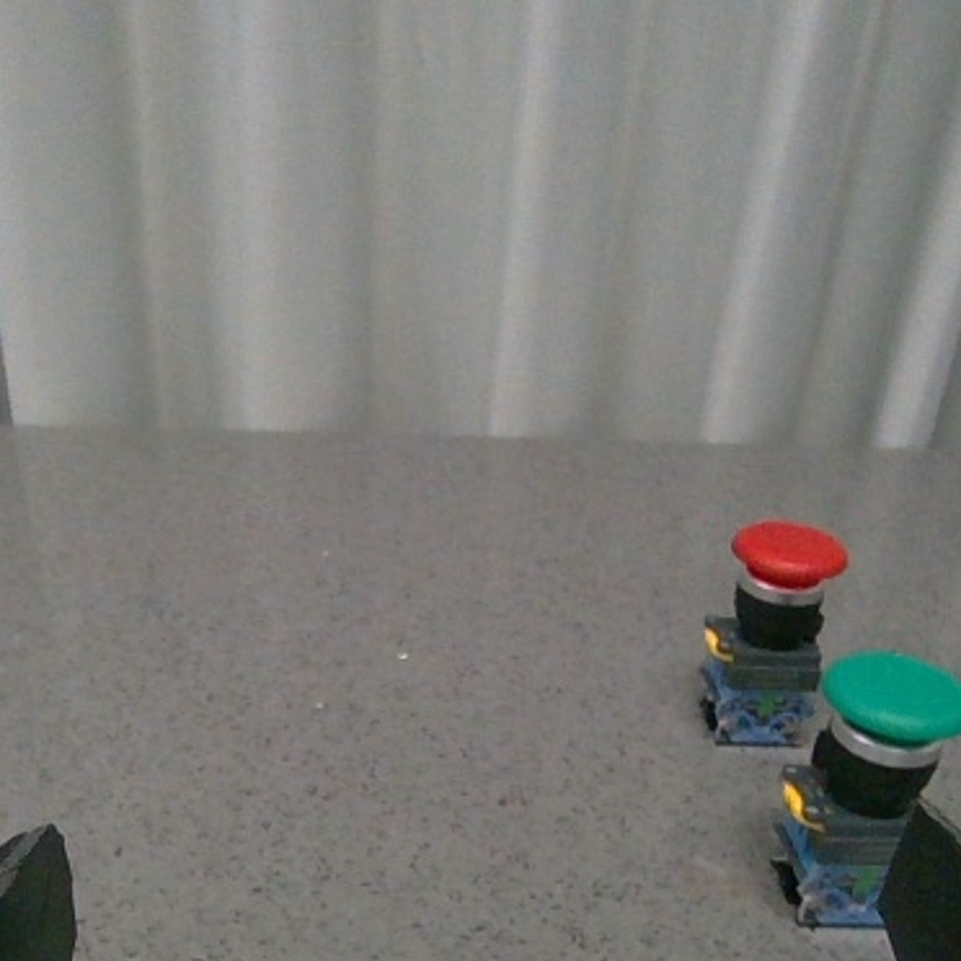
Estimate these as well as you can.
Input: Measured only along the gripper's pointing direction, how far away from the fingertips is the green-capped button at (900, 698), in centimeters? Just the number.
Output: 14.7
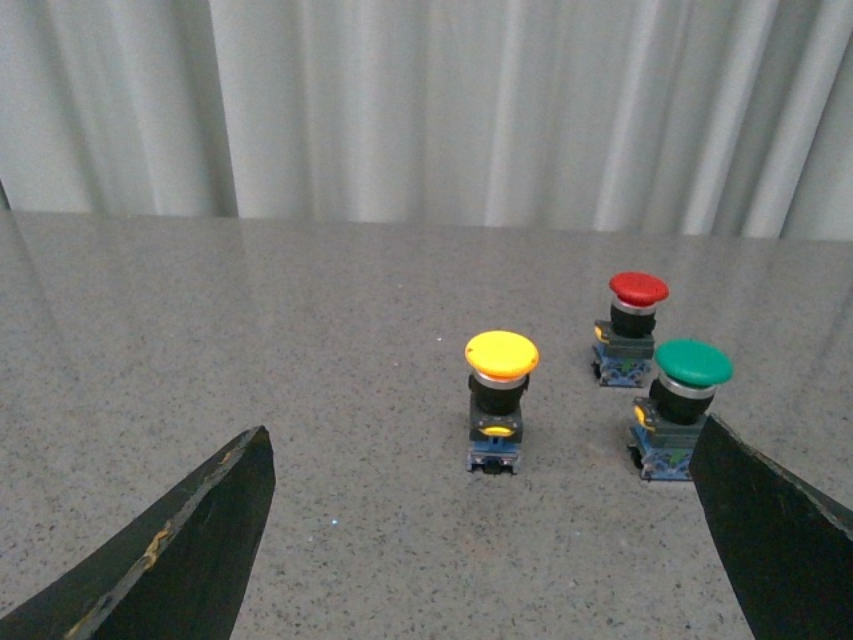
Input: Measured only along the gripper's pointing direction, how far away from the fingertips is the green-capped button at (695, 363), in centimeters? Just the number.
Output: 14.7
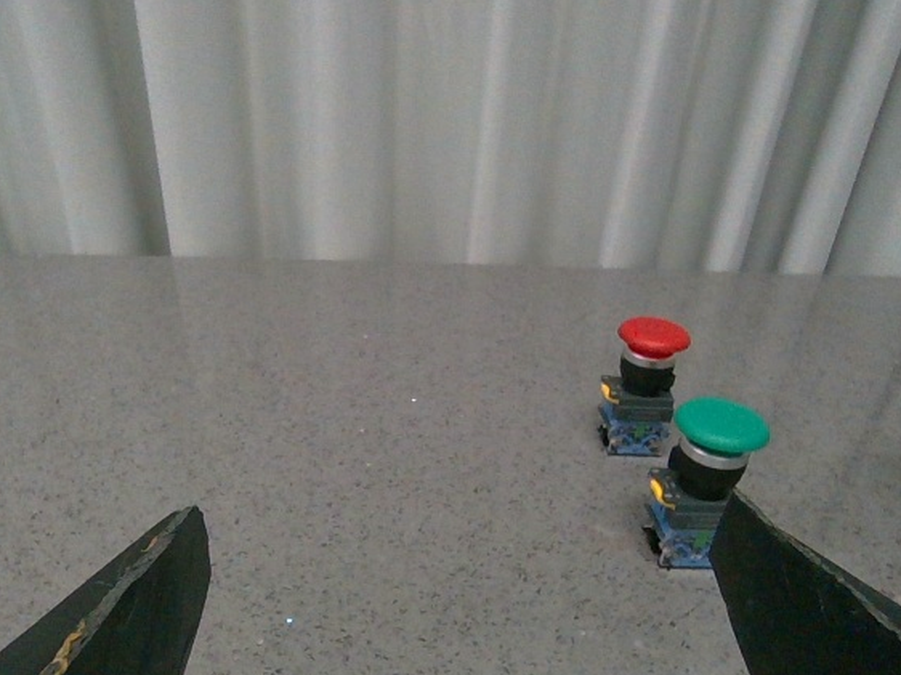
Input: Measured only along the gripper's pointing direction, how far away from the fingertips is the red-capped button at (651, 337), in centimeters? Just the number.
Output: 23.7
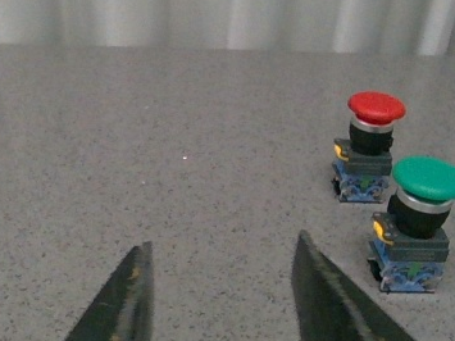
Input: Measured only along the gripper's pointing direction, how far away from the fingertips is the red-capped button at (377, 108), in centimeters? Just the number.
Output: 23.7
